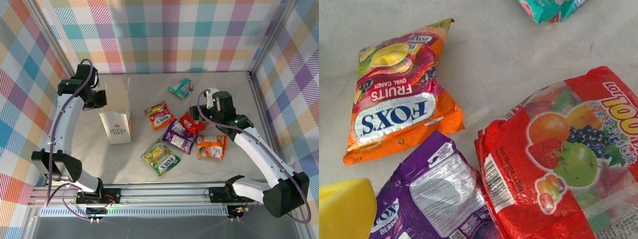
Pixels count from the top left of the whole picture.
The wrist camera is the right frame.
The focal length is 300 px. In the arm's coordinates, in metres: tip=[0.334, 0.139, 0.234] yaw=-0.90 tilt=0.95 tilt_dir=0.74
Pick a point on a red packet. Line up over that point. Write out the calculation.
Red packet: at (588, 152)
Going straight down, the gripper lands at: (543, 220)
Gap right in the picture ≈ 0.038 m
Gap up in the picture ≈ 0.050 m
Picture right, in the arm's axes = (cos(yaw), sin(yaw)) = (cos(-0.90), sin(-0.90)) = (0.622, -0.783)
Picture up, in the arm's axes = (-sin(yaw), cos(yaw)) = (0.783, 0.622)
Move = gap right · picture right + gap up · picture up = 0.038 · (0.622, -0.783) + 0.050 · (0.783, 0.622) = (0.063, 0.001) m
Target = tip + move = (0.334, 0.139) + (0.063, 0.001) = (0.397, 0.140) m
Length of the move = √(0.063² + 0.001²) = 0.063 m
Lined up to begin with (within 0.02 m)? 0.063 ≥ 0.02, so no
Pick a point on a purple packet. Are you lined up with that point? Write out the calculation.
Purple packet: at (438, 206)
Going straight down, the gripper lands at: (543, 220)
Gap right in the picture ≈ -0.096 m
Gap up in the picture ≈ 0.015 m
Picture right, in the arm's axes = (cos(yaw), sin(yaw)) = (cos(-0.90), sin(-0.90)) = (0.622, -0.783)
Picture up, in the arm's axes = (-sin(yaw), cos(yaw)) = (0.783, 0.622)
Move = gap right · picture right + gap up · picture up = -0.096 · (0.622, -0.783) + 0.015 · (0.783, 0.622) = (-0.048, 0.084) m
Target = tip + move = (0.334, 0.139) + (-0.048, 0.084) = (0.286, 0.223) m
Length of the move = √((-0.048)² + 0.084²) = 0.097 m
Lined up (within 0.02 m)? 0.097 ≥ 0.02, so no
